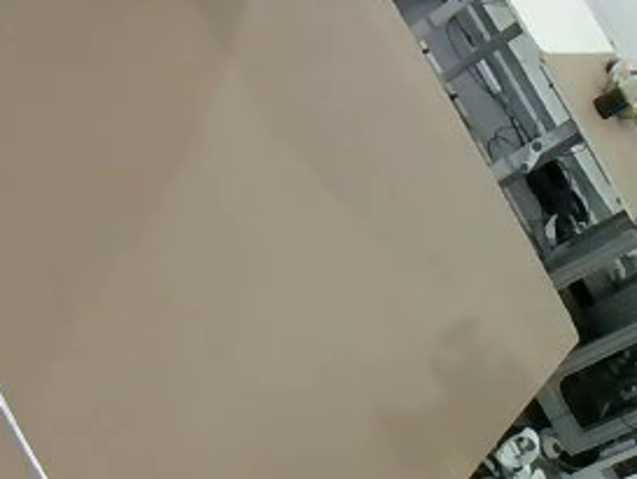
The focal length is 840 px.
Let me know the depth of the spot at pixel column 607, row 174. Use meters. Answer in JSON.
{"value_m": 2.540}
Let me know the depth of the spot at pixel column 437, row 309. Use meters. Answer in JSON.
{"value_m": 0.894}
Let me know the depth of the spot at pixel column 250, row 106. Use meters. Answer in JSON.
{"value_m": 0.810}
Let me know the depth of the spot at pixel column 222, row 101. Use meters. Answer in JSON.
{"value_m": 0.782}
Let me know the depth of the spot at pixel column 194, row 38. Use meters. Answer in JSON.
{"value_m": 0.796}
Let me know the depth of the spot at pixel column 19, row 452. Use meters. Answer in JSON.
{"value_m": 0.459}
